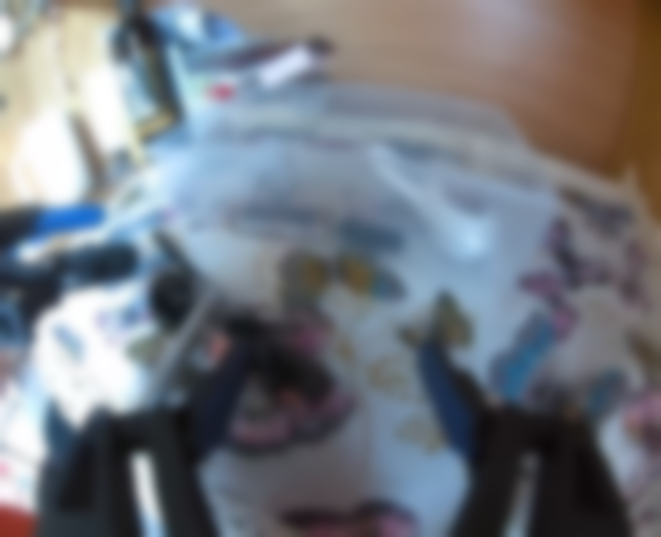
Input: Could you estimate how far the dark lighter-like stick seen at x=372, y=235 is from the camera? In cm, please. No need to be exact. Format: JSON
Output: {"estimate_cm": 16}
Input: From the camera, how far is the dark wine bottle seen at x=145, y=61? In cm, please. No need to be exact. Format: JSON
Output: {"estimate_cm": 21}
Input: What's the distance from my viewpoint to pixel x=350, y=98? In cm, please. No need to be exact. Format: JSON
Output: {"estimate_cm": 25}
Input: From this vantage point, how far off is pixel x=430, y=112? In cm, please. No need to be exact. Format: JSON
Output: {"estimate_cm": 25}
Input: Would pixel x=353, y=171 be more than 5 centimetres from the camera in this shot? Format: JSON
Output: {"estimate": true}
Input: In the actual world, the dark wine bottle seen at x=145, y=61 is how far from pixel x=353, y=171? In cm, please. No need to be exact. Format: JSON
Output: {"estimate_cm": 31}
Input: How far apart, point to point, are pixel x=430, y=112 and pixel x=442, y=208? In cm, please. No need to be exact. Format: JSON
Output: {"estimate_cm": 18}
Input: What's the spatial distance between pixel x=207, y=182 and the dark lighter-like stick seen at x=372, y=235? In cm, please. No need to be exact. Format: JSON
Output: {"estimate_cm": 11}
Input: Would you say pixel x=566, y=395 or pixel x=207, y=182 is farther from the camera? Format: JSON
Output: {"estimate": "pixel x=207, y=182"}
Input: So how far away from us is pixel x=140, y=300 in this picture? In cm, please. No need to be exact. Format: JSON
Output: {"estimate_cm": 17}
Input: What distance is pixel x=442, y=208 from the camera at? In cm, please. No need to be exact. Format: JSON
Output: {"estimate_cm": 13}
